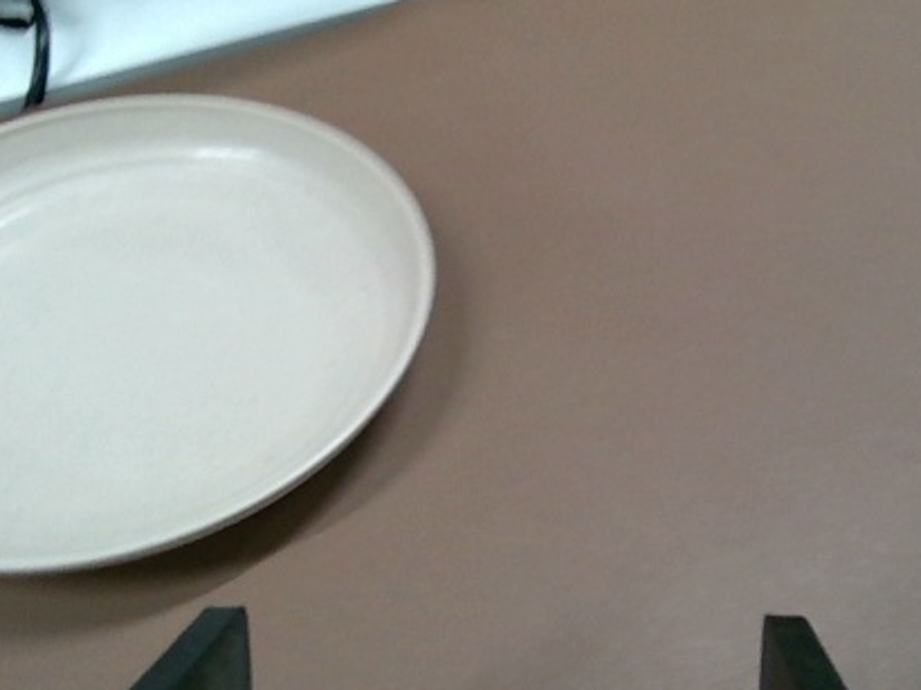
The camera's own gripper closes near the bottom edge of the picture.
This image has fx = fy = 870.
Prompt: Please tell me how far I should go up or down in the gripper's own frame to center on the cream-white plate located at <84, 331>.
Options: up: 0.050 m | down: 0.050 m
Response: up: 0.050 m

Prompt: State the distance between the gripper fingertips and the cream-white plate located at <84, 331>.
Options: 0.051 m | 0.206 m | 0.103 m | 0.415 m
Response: 0.206 m

